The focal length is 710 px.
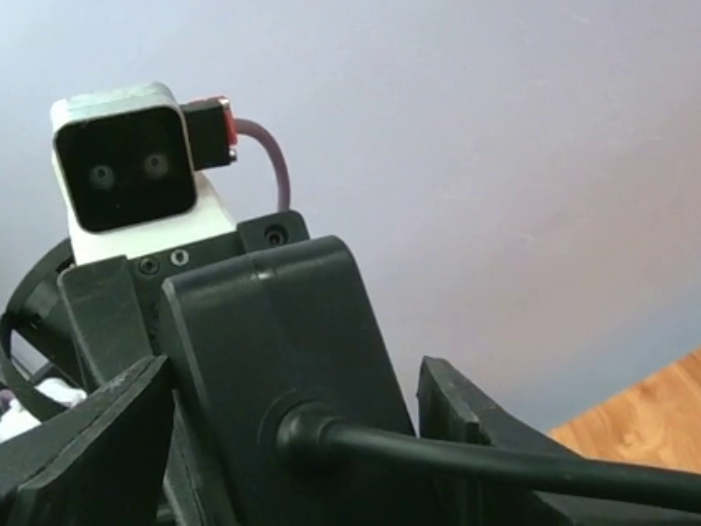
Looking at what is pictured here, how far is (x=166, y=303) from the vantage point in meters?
0.111

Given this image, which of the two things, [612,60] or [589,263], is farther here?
[589,263]

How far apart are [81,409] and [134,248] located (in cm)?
13.7

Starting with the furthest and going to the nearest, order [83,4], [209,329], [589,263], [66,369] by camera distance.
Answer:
1. [589,263]
2. [83,4]
3. [66,369]
4. [209,329]

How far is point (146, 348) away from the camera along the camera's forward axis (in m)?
0.198

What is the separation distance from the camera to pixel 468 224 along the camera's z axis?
0.705 meters

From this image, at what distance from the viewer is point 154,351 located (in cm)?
20.0

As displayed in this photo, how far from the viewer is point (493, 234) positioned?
70.7 centimetres

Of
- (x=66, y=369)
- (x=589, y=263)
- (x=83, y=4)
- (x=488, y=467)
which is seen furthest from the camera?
(x=589, y=263)

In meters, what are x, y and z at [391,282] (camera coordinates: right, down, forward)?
(0.040, 0.020, 0.727)

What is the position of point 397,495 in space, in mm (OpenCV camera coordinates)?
(7, 36, 108)

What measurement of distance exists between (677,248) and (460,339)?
0.752ft

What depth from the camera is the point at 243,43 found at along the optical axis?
2.135ft

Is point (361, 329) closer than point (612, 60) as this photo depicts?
Yes

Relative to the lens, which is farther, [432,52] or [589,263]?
[589,263]

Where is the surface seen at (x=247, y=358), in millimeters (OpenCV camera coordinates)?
(-16, 15, 108)

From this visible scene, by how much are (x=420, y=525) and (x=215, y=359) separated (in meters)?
0.040

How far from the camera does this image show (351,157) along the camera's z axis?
68.5 centimetres

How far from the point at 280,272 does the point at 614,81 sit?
622mm

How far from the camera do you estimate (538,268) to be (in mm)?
719

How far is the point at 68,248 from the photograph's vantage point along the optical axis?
0.948 ft

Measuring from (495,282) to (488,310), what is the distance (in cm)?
3.1

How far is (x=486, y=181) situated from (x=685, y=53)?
205mm
